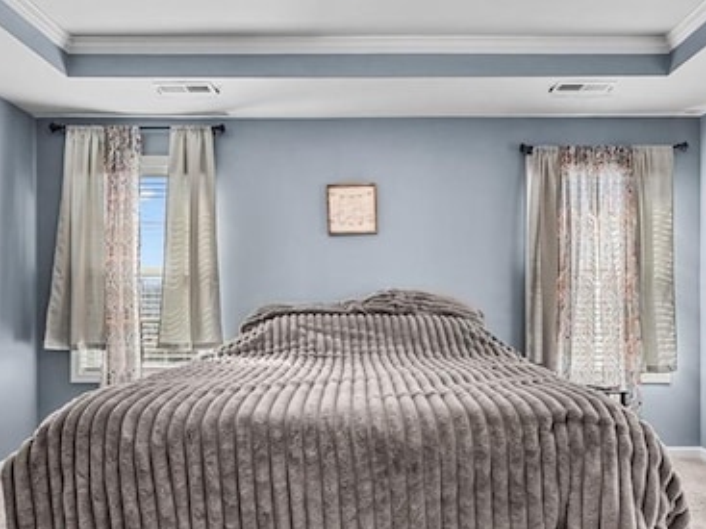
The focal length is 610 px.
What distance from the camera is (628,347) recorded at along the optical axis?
13.1 feet

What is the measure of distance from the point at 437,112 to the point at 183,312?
2136mm

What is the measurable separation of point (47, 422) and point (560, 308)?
3268 mm

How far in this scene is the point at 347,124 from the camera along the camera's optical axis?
166 inches

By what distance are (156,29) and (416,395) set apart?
2.65 meters

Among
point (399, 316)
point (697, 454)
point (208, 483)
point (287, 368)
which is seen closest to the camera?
point (208, 483)

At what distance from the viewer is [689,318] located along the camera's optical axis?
4.11m

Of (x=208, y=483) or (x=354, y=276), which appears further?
(x=354, y=276)

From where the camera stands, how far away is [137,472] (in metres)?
1.48

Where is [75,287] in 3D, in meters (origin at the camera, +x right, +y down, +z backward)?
(-1.82, 0.16, -4.03)

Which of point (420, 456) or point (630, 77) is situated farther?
point (630, 77)

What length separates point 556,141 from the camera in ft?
13.9

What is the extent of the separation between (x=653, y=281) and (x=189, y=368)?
125 inches

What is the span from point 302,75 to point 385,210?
1086mm

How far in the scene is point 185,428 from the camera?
1524 mm

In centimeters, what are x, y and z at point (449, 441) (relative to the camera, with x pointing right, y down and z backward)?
(24, 45, -150)

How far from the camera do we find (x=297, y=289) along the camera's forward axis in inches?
163

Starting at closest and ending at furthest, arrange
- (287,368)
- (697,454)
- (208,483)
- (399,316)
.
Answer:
1. (208,483)
2. (287,368)
3. (399,316)
4. (697,454)

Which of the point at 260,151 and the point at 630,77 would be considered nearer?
the point at 630,77

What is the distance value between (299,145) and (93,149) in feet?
4.48

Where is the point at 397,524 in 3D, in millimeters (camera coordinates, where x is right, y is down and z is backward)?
(111, 653, -1477)

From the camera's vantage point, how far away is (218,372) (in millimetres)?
2232

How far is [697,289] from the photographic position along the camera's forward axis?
4127 mm
